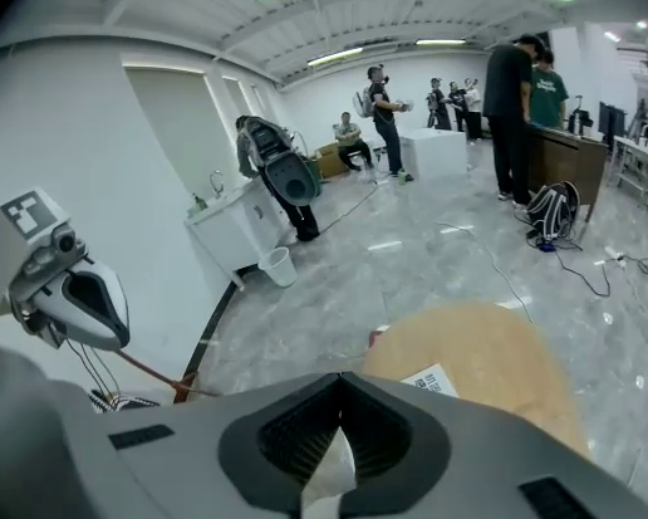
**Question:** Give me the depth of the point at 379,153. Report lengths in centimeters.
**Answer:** 428.0 cm or so.

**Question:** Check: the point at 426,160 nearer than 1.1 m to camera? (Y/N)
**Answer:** N.

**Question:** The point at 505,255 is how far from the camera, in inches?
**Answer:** 39.7 in.

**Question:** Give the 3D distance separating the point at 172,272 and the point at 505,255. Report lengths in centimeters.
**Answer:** Somewhere around 249.3 cm.

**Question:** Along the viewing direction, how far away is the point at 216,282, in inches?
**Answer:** The point at 216,282 sits about 66.5 in away.

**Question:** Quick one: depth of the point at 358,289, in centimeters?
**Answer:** The depth is 129.5 cm.

